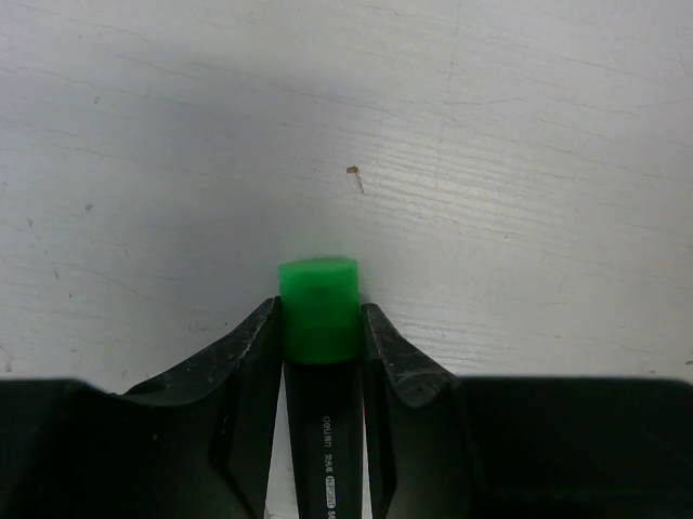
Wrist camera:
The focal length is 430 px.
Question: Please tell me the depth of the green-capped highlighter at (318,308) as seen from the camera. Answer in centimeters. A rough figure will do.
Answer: 13 cm.

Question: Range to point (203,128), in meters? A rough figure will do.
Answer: 0.13 m.

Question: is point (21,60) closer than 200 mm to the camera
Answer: Yep.

